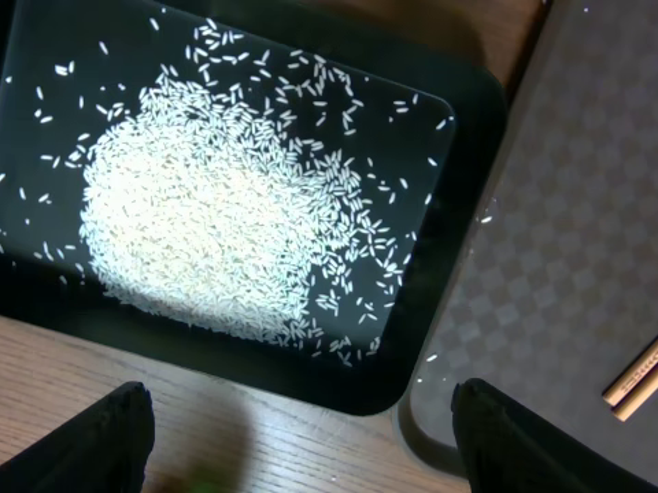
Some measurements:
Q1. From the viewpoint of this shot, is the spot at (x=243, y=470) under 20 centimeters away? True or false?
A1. false

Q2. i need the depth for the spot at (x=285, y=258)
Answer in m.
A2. 0.259 meters

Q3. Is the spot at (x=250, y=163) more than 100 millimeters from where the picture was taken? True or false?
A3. true

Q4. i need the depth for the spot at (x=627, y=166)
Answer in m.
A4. 0.269 meters

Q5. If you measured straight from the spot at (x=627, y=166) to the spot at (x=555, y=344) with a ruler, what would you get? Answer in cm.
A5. 11.4 centimeters

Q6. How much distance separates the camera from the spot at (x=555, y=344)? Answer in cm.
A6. 28.5 centimeters

